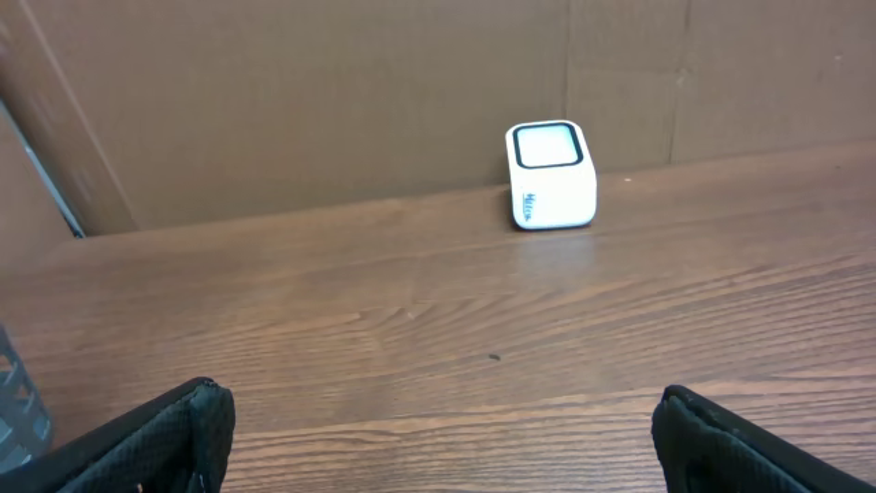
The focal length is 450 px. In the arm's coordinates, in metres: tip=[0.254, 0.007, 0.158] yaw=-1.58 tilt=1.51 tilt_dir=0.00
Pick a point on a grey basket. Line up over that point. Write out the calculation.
Grey basket: at (25, 423)
Spot straight below the gripper: below the picture
Offset right in the picture: about -0.235 m
Offset up in the picture: about 0.093 m
Picture right, in the arm's axes = (cos(yaw), sin(yaw)) = (cos(-1.58), sin(-1.58)) = (-0.009, -1.000)
Picture up, in the arm's axes = (-sin(yaw), cos(yaw)) = (1.000, -0.009)
Move = offset right * picture right + offset up * picture up = -0.235 * (-0.009, -1.000) + 0.093 * (1.000, -0.009) = (0.095, 0.234) m
New position = tip + move = (0.254, 0.007) + (0.095, 0.234) = (0.349, 0.241) m
Distance to move = sqrt(0.095^2 + 0.234^2) = 0.253 m
Lined up before moving (within 0.02 m)? 0.253 >= 0.02, so no
